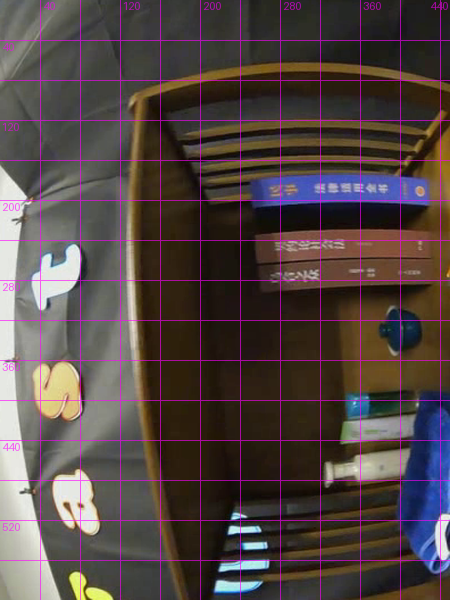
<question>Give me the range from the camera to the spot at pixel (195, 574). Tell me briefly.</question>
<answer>0.314 m from the camera.</answer>
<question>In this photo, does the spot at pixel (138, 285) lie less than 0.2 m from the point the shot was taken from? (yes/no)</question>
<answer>no</answer>
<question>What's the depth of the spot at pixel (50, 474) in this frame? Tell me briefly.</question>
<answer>The spot at pixel (50, 474) sits about 1.105 m away.</answer>
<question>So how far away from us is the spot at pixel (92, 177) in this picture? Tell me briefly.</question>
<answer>It's about 1.221 m away.</answer>
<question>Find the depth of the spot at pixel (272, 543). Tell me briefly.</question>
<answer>Roughly 0.452 m from the viewpoint.</answer>
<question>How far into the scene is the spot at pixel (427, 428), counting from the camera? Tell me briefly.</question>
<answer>Roughly 0.329 m from the viewpoint.</answer>
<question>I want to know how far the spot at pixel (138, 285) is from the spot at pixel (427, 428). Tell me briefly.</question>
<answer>About 0.367 m apart.</answer>
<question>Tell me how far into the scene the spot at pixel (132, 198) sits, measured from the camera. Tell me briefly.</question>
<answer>The depth is 0.313 m.</answer>
